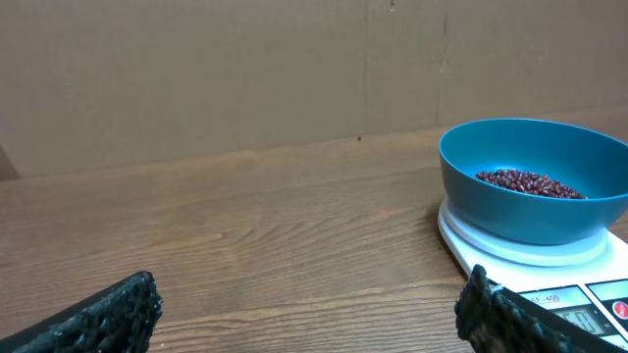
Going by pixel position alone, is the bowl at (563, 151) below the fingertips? No.
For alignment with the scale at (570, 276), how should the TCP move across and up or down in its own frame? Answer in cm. Move 21.8 cm right and 12.2 cm down.
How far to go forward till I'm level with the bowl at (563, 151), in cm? 25.0 cm in the pointing direction.
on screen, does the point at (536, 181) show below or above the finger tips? In the image, the point at (536, 181) is above the finger tips.
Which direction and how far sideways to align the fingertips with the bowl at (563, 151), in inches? I'd say 10.6 in right.
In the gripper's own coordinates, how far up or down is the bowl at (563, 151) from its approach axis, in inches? You'd move 2.1 in down.
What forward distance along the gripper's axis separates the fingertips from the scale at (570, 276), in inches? Around 5.3 in forward.
